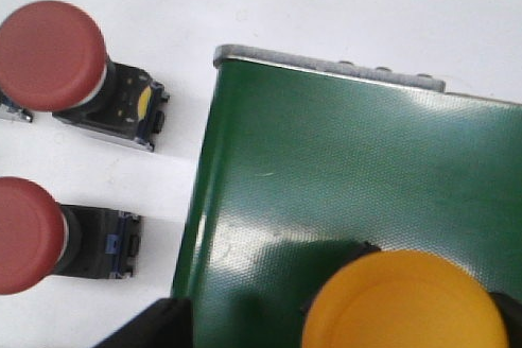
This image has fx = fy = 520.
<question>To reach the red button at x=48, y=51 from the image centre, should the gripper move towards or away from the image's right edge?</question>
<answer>away from</answer>
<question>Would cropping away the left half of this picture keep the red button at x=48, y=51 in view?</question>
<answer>no</answer>
